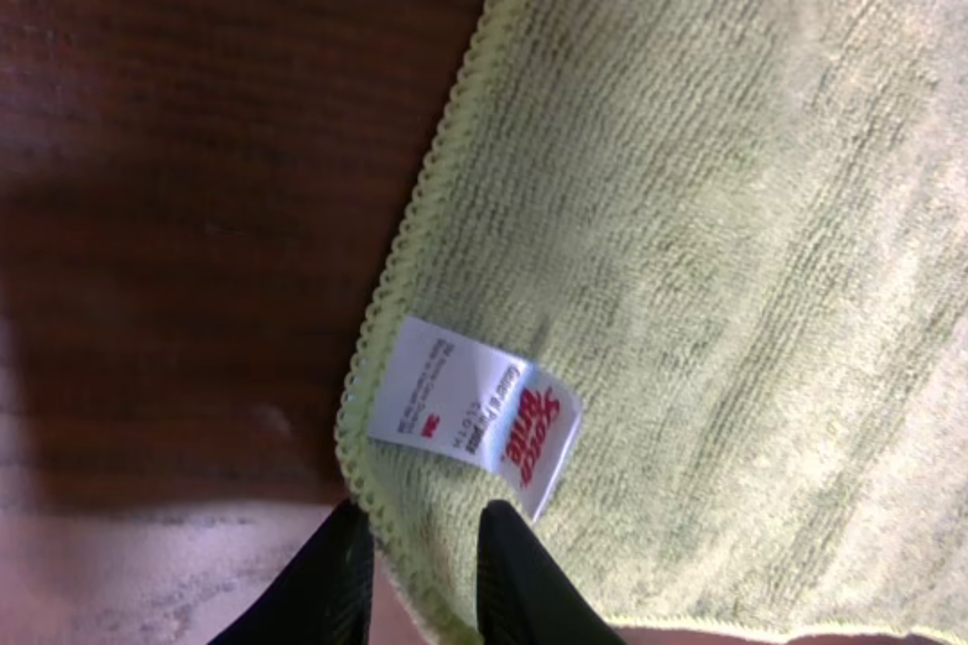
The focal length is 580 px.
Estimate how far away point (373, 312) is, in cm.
9.3
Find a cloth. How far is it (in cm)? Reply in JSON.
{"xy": [701, 196], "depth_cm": 10.8}
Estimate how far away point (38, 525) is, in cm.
8.6
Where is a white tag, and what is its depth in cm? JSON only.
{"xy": [472, 405], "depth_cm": 10.4}
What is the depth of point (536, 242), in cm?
9.9
